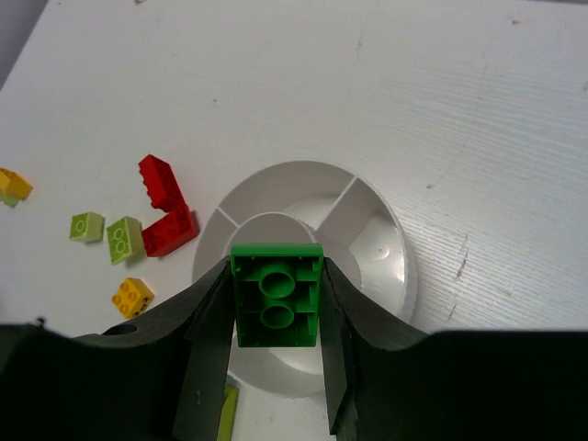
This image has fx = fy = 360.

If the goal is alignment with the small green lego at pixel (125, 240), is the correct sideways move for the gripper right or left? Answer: left
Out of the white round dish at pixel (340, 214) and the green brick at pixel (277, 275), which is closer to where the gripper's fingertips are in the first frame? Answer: the green brick
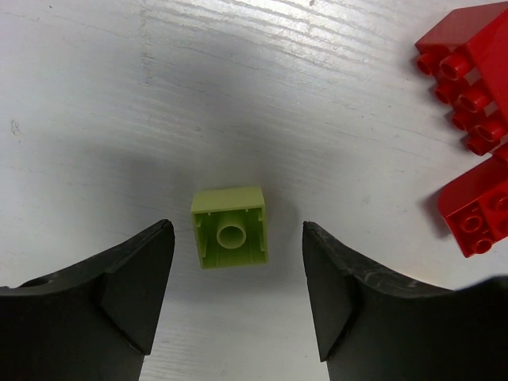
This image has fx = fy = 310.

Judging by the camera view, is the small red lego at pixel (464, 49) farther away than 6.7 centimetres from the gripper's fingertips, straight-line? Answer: yes
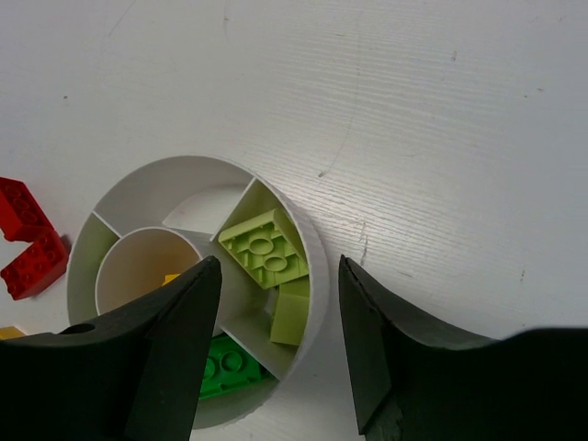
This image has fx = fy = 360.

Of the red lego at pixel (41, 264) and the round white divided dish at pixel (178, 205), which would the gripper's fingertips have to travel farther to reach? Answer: the red lego
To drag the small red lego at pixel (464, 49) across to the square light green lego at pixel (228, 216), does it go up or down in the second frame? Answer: down
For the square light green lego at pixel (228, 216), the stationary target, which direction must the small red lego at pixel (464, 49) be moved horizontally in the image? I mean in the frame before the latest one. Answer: left
